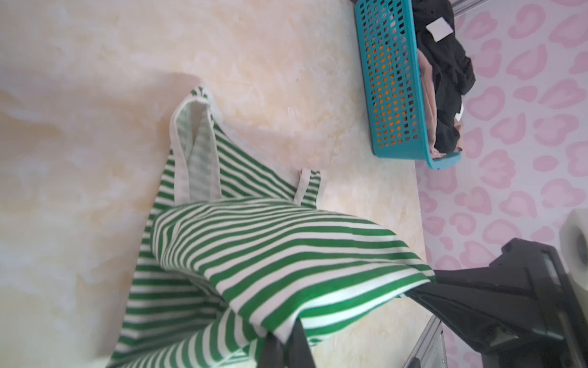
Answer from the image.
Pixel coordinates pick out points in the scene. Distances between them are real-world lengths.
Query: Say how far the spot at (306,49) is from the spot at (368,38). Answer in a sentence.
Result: In the real scene, the spot at (306,49) and the spot at (368,38) are separated by 15.9 centimeters, point to point.
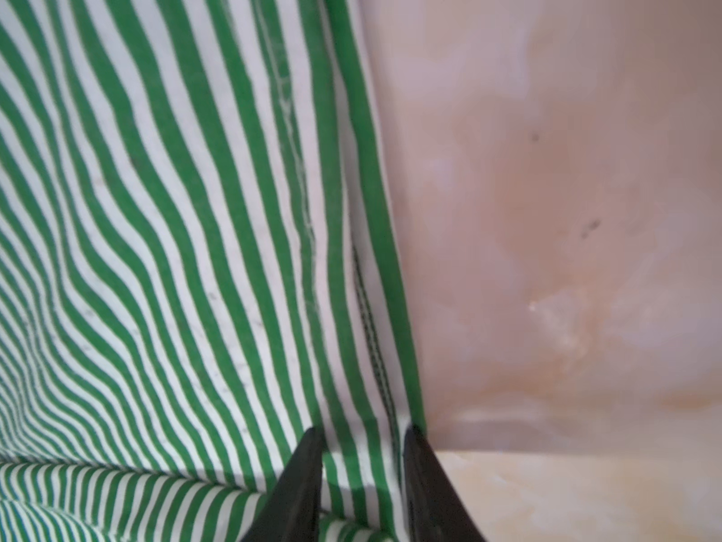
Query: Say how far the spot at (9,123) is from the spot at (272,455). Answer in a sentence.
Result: In the real scene, the spot at (9,123) and the spot at (272,455) are separated by 11.8 centimeters, point to point.
